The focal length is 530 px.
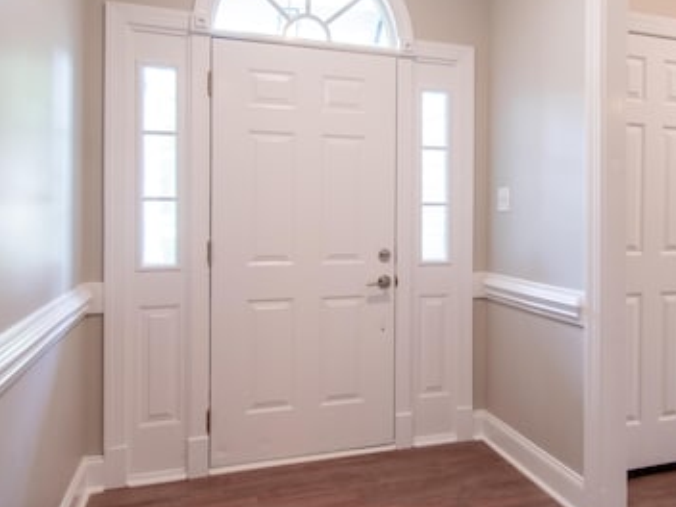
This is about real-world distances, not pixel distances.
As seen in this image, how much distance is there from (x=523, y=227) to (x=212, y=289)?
1.53 m

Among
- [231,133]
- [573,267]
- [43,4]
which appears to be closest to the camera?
[43,4]

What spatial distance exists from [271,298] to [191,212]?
0.56 m

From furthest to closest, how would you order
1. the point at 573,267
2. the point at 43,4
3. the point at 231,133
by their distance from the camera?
1. the point at 231,133
2. the point at 573,267
3. the point at 43,4

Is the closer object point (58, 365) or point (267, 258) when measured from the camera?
point (58, 365)

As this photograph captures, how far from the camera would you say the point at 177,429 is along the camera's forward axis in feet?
8.52

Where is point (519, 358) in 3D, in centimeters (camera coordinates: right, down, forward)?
(93, 53, 263)

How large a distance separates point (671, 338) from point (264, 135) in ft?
7.20

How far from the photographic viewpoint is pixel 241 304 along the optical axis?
264 cm

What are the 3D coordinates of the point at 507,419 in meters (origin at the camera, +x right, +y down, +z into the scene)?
(0.89, 0.86, 2.72)

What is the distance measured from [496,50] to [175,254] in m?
1.96

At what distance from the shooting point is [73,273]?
2.27 meters

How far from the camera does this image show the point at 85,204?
244 centimetres

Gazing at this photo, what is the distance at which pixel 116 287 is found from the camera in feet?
8.12

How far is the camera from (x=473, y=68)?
2.81 meters

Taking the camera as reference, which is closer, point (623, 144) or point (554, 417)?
point (623, 144)

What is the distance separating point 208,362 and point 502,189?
171cm

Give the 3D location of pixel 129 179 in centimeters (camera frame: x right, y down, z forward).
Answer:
(-91, -34, 248)

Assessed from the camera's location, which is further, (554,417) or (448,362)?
(448,362)

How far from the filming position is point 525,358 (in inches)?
101

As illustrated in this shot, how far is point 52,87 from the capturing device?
189cm

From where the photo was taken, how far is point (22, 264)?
1560 mm

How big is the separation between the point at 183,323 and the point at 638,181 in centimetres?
222
